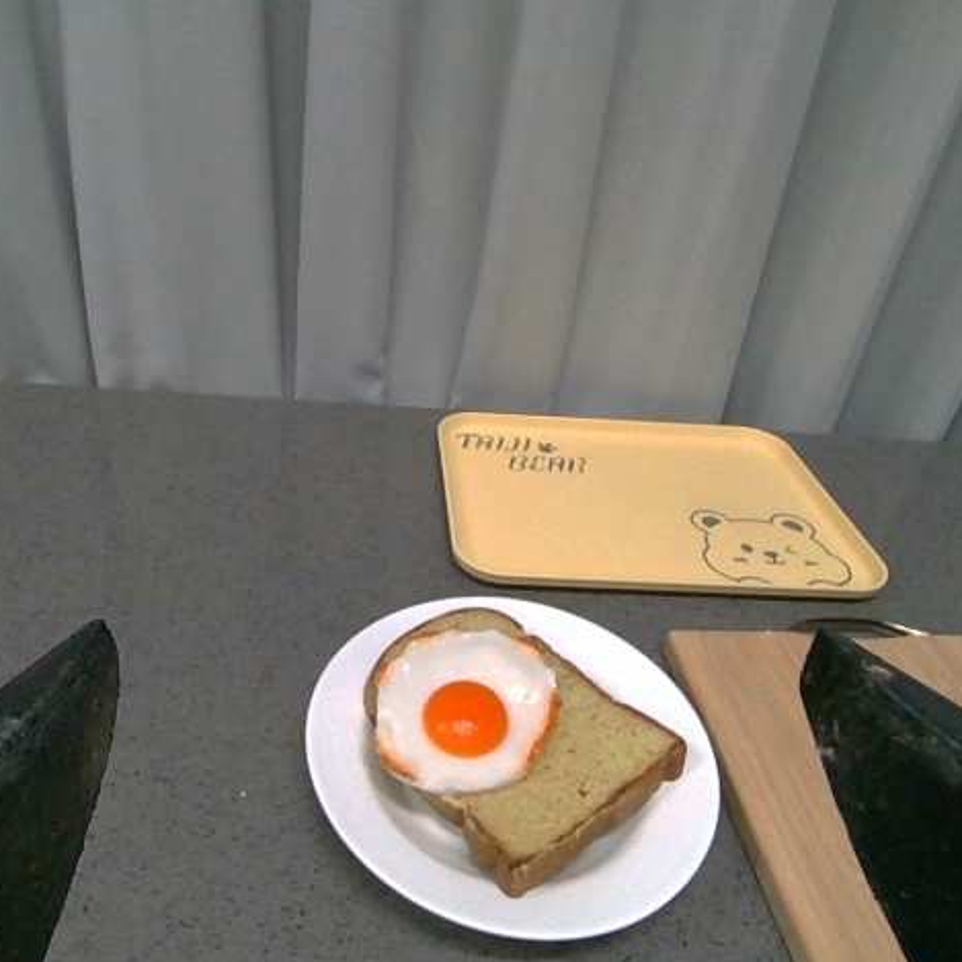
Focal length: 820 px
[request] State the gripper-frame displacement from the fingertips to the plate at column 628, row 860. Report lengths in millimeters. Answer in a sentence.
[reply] That's 103 millimetres right, 250 millimetres down and 157 millimetres forward.
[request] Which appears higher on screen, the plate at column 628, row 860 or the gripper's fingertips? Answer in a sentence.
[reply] In the picture, the gripper's fingertips appear higher than the plate at column 628, row 860.
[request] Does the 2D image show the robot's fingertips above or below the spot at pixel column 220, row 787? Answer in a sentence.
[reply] In the 2D image, the robot's fingertips are above the spot at pixel column 220, row 787.
